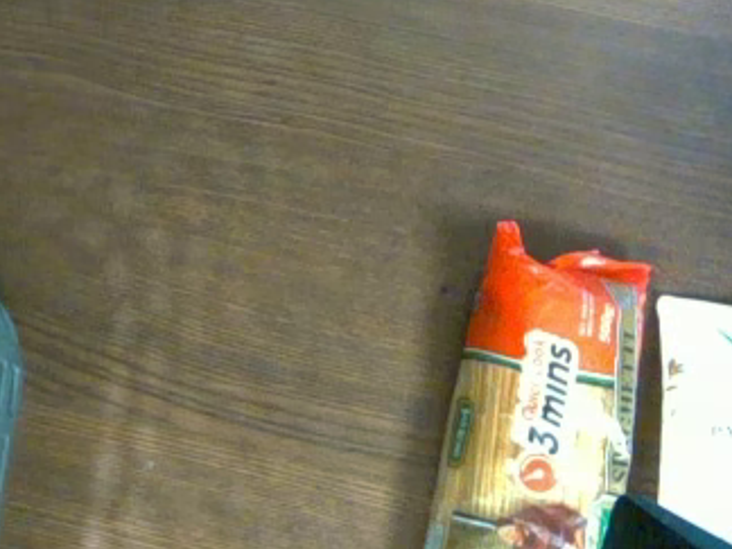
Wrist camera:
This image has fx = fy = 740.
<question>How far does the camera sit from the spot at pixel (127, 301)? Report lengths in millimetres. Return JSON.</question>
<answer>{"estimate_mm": 376}</answer>
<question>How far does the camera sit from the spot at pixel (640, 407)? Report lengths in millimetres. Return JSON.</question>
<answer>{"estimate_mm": 397}</answer>
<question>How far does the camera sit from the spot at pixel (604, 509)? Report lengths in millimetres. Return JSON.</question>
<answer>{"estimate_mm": 342}</answer>
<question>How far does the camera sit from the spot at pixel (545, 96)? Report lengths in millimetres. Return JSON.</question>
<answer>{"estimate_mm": 433}</answer>
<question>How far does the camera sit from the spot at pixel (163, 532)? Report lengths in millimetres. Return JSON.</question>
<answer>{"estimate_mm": 352}</answer>
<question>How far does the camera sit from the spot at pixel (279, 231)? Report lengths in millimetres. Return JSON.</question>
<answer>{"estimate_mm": 395}</answer>
